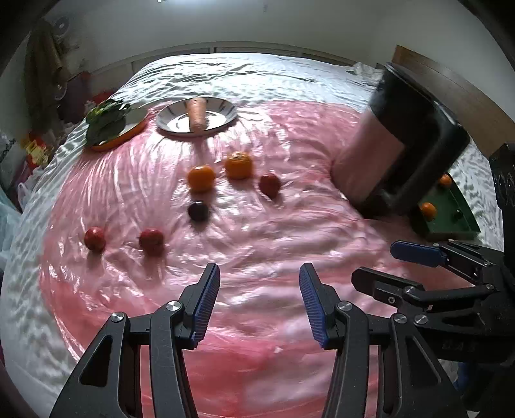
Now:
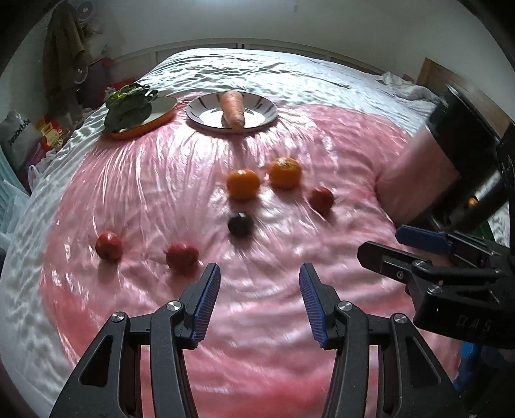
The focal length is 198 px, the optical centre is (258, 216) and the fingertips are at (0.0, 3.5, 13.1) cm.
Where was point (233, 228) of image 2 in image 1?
[192, 215]
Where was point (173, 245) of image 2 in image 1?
[144, 231]
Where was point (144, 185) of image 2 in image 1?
[121, 187]
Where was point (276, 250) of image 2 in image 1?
[227, 229]
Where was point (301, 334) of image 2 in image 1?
[250, 298]
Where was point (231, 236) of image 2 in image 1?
[191, 221]
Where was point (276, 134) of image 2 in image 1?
[233, 132]
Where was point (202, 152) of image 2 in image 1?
[168, 155]
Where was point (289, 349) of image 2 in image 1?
[239, 312]
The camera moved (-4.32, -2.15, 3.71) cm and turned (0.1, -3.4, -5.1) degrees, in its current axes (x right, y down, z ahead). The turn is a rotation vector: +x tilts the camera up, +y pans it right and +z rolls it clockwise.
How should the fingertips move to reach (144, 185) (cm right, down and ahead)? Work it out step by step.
Match in image 1: (121, 187)
Lens distortion: too large to triangulate
Depth: about 22.8 cm
Right of the camera: about -15.2 cm
Down from the camera: about -4.2 cm
From the fingertips = (right, down, depth) - fingertips = (-15.2, -4.2, 22.8) - (0.0, 3.5, 13.1) = (-15.2, -7.7, 9.7) cm
Between the fingers? no
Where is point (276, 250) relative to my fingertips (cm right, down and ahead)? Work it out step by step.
Match in image 1: (227, 229)
Lens distortion: small
Corrected for the turn = (227, 229) rotated by (-0.1, 3.4, 5.1) degrees = (238, 227)
Shift in x = 238 - 276 = -38 px
Pixels from centre = 238 - 258 = -20 px
Depth = (focal length * move right - pixels from centre * move ahead) / shift = (198 * (-4.32) - (-20) * 3.71) / (-38) = (-855.36 - (-74.2)) / (-38) = -781.16 / (-38) = 20.6 cm
Right of the camera = (x - centre x) * depth / focal length = (276 - 258) * 20.6 / 198 = 1.9 cm
Down from the camera = (y - centre y) * depth / focal length = (250 - 216) * 20.6 / 198 = 3.5 cm
From the fingertips = (right, down, depth) - fingertips = (1.9, 3.5, 20.6) - (0.0, 3.5, 13.1) = (1.9, 0.0, 7.5) cm
Between the fingers? no
